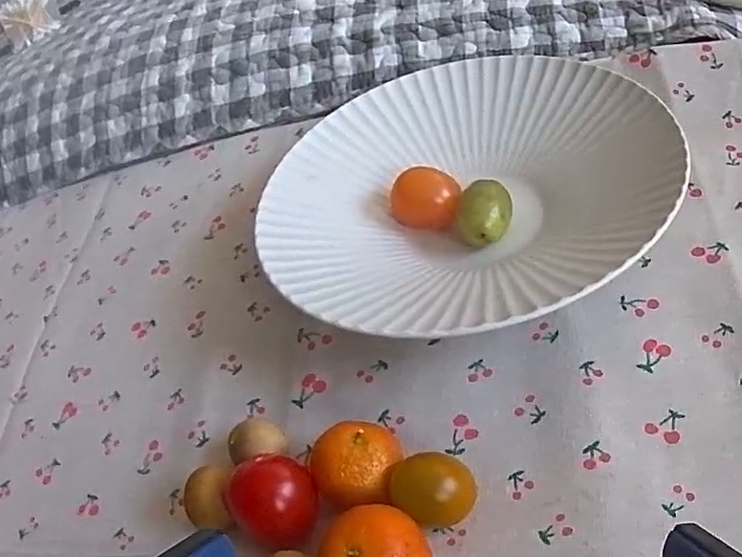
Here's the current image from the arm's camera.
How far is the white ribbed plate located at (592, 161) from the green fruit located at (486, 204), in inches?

2.5 in

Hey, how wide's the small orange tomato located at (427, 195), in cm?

3.5 cm

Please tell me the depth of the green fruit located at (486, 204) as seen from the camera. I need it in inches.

13.4 in

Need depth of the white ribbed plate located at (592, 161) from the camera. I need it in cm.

35.5 cm

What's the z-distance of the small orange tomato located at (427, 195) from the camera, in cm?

35.6 cm

